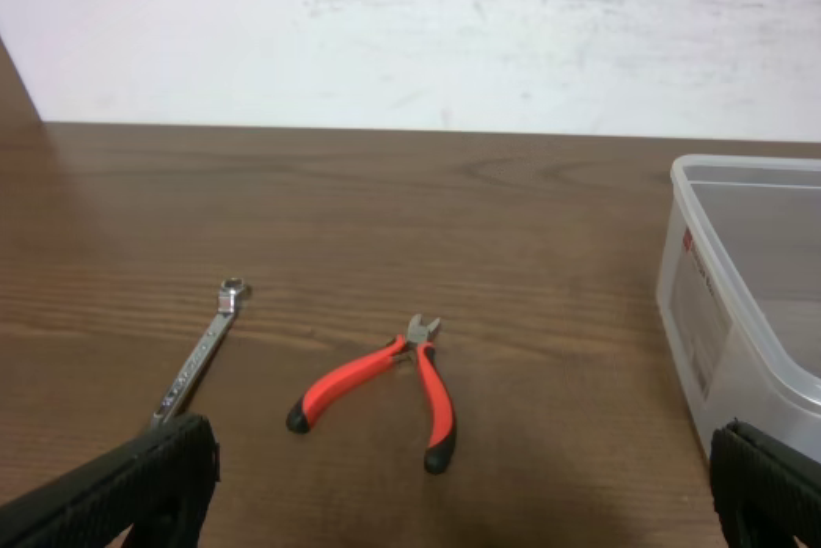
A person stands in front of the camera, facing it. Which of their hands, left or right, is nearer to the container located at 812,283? Left
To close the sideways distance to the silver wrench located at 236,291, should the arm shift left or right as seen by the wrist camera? Left
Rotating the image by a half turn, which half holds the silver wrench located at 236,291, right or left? Right
